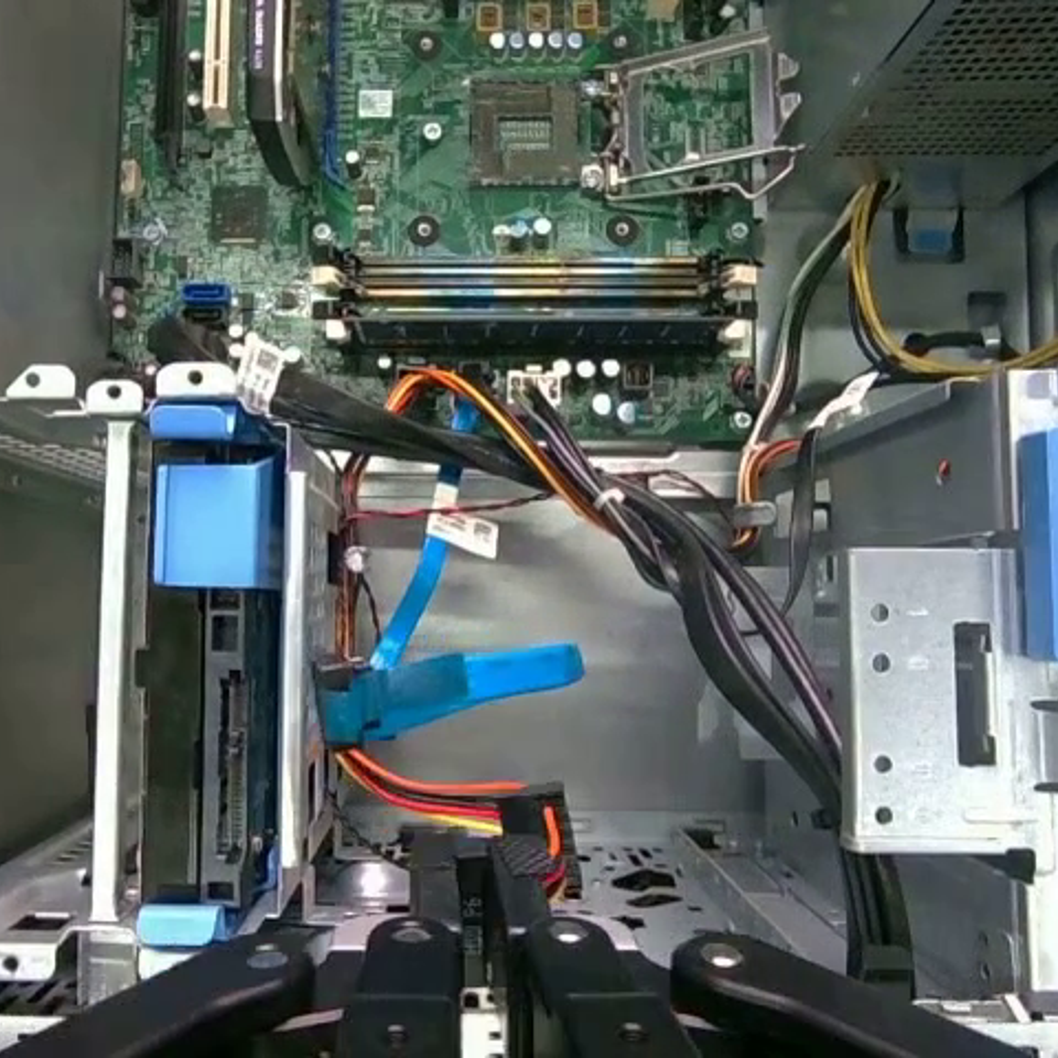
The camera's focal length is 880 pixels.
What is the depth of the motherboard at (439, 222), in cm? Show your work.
Real span ≈ 24.3 cm
Opposite edges: (117, 222), (754, 222)
Apparent span = 754 − 117 = 637 px
Distance = focal length × real span / apparent span = 880 × 24.3 / 637 = 33.6 cm
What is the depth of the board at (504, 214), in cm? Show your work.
Real span ≈ 24.3 cm
Opposite edges: (121, 197), (755, 226)
Apparent span = √((755 − 121)² + (226 − 197)²) = 635 px
Distance = focal length × real span / apparent span = 880 × 24.3 / 635 = 33.7 cm
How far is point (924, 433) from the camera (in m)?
0.209
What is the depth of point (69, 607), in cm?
30.9
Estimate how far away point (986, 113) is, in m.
0.272
